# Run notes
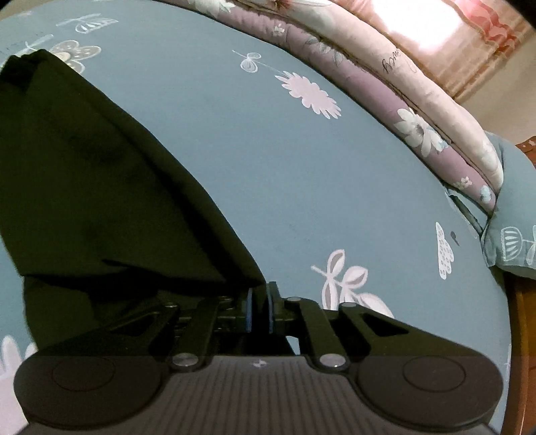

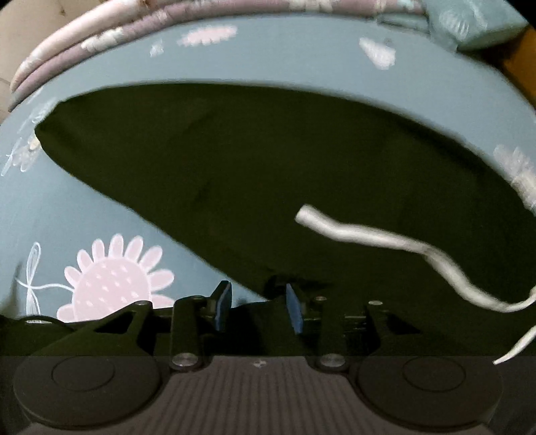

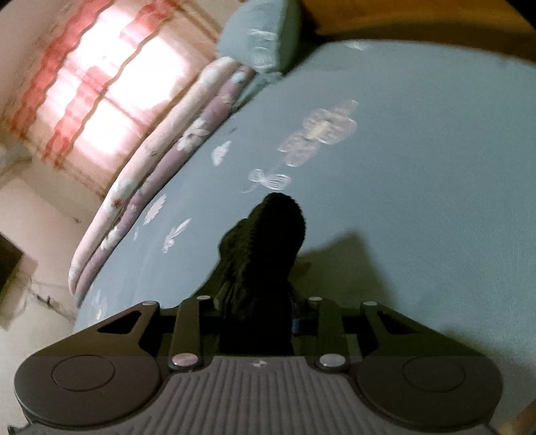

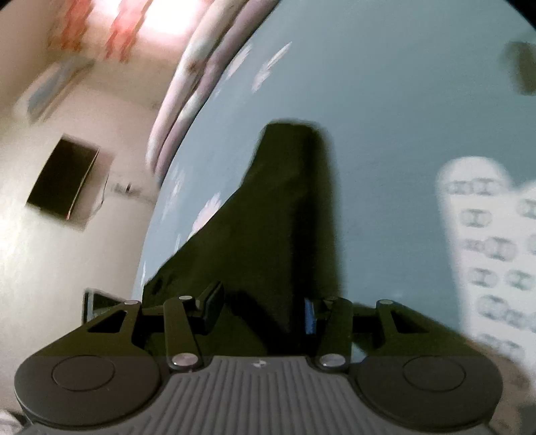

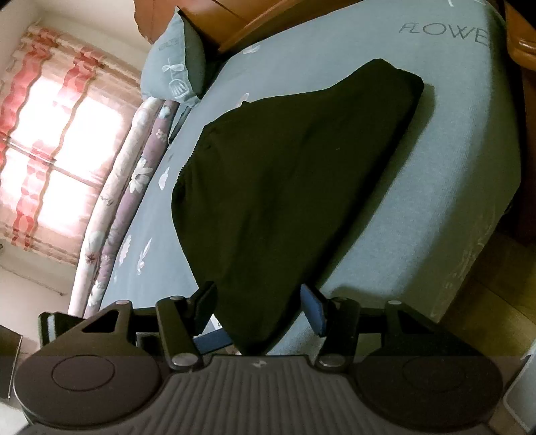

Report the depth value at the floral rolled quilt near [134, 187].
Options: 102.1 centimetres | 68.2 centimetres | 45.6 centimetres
102.1 centimetres
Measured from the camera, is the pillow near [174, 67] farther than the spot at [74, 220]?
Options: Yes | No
No
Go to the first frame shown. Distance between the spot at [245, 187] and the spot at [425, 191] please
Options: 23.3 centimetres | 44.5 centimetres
44.5 centimetres
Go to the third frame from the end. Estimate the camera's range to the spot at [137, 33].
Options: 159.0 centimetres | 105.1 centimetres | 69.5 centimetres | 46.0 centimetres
159.0 centimetres
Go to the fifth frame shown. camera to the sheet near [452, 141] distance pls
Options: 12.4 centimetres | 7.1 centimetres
12.4 centimetres
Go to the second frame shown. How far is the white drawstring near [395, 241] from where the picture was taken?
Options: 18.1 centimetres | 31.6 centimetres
18.1 centimetres
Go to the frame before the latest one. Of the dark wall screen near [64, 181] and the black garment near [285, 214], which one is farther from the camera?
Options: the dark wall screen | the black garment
the dark wall screen
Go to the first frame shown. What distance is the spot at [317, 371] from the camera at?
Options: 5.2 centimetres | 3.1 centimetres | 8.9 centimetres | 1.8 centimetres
5.2 centimetres
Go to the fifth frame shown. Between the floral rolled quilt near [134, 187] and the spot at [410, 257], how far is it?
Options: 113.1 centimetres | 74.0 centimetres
113.1 centimetres
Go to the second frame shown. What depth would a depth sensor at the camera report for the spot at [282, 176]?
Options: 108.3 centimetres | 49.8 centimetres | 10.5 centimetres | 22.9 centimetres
22.9 centimetres
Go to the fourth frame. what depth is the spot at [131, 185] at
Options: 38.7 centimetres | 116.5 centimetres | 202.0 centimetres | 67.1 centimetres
202.0 centimetres
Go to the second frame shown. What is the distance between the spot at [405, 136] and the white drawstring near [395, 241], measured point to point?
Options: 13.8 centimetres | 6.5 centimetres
13.8 centimetres
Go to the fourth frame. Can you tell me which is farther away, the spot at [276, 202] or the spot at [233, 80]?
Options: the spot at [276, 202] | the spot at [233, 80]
the spot at [233, 80]
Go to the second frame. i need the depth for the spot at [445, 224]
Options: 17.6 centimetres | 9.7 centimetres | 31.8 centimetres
17.6 centimetres
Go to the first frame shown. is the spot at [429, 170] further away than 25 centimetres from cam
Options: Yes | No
Yes
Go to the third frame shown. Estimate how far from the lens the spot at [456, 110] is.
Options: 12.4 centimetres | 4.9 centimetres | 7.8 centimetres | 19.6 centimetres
19.6 centimetres
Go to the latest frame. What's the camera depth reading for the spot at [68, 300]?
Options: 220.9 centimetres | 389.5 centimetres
220.9 centimetres
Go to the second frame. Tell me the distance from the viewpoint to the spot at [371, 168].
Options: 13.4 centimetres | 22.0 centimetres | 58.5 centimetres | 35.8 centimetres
22.0 centimetres
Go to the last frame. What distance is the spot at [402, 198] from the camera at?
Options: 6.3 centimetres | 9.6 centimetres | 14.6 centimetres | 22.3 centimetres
14.6 centimetres
